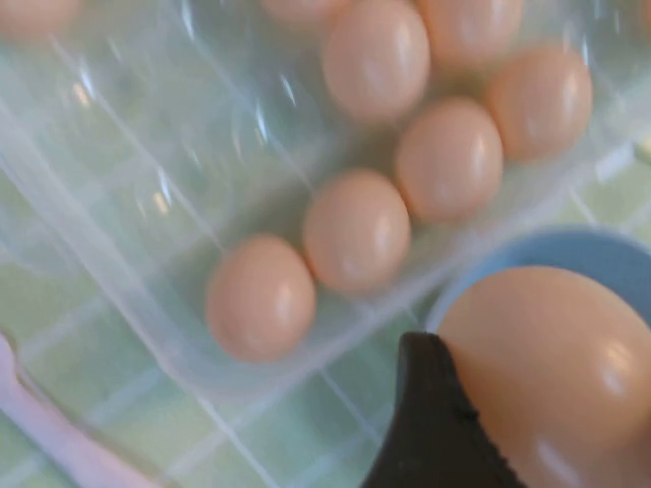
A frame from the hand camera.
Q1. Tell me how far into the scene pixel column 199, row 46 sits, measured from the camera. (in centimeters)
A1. 26.4 centimeters

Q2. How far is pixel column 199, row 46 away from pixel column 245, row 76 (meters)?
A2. 0.023 meters

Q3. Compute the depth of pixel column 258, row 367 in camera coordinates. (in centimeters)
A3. 26.6 centimeters

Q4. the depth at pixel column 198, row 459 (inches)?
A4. 10.4 inches

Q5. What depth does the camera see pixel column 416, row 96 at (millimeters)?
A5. 245 millimeters

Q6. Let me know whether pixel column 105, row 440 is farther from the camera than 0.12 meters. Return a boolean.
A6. true

